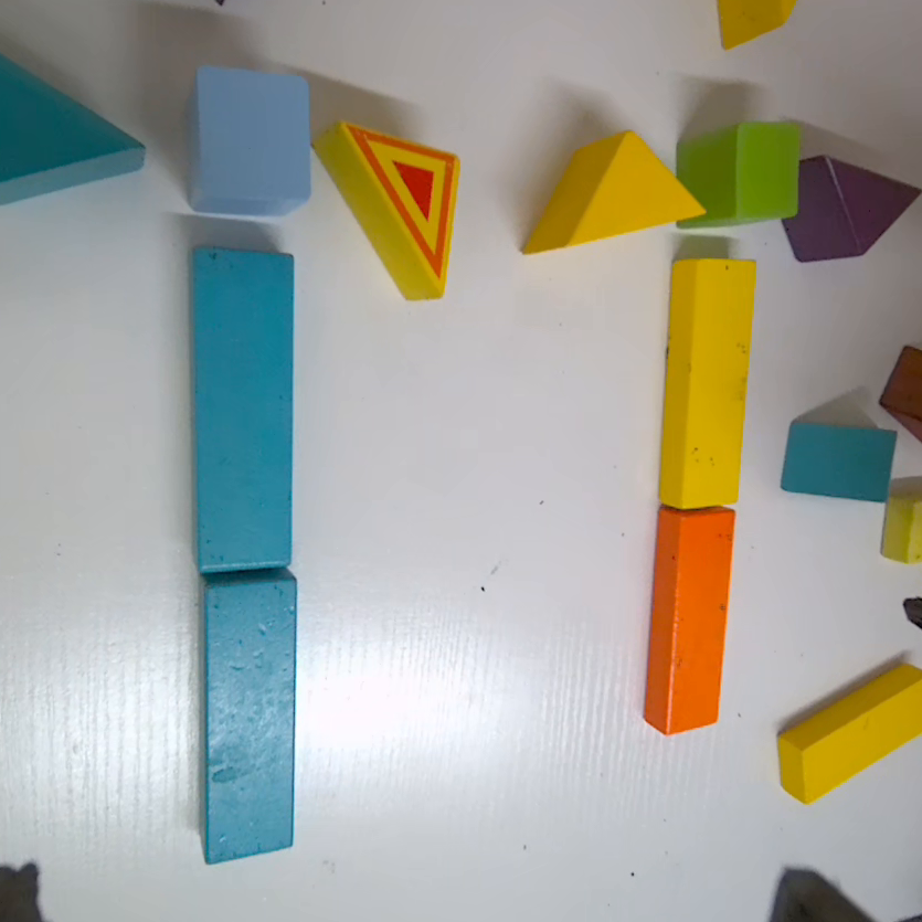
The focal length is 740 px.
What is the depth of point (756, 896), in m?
0.370
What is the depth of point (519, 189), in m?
0.257
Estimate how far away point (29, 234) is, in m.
0.204
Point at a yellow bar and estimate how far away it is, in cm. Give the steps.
Pixel: (712, 286)
Edge pixels: (665, 382), (747, 386)
Apparent span = √((747 - 665)² + (386 - 382)²) = 82 px
Physical span ≈ 3.3 cm
Distance = focal length × physical span / apparent span = 740 × 3.3 / 82 = 29.8 cm
